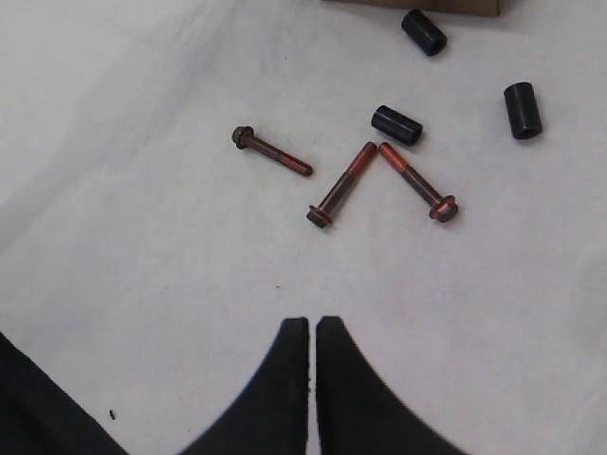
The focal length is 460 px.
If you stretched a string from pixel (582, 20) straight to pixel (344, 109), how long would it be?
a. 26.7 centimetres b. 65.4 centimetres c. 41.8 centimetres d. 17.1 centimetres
d
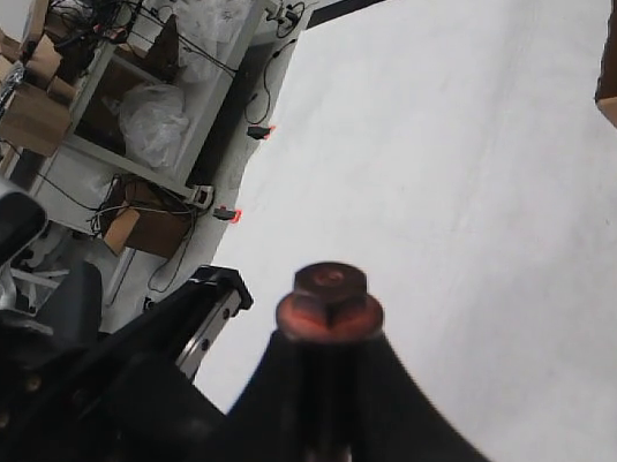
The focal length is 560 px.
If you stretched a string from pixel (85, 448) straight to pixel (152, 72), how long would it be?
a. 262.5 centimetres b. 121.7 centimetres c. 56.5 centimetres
a
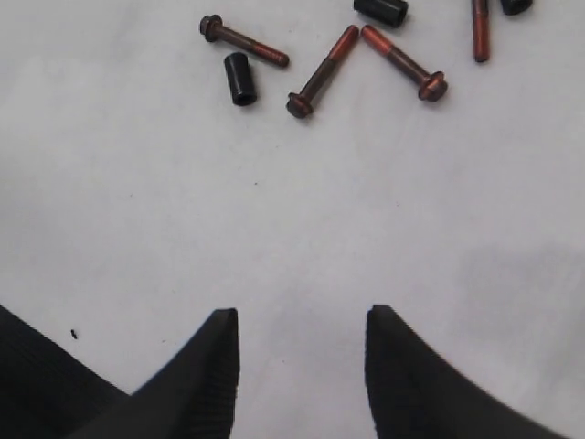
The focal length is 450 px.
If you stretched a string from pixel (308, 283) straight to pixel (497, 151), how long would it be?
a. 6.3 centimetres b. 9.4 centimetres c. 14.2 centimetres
c
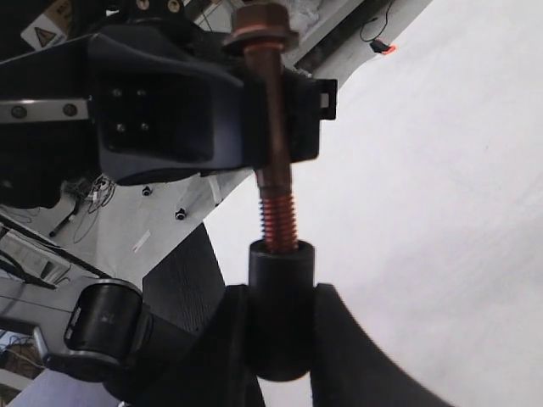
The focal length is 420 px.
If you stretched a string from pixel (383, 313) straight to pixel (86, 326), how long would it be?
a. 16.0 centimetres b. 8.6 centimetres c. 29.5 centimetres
c
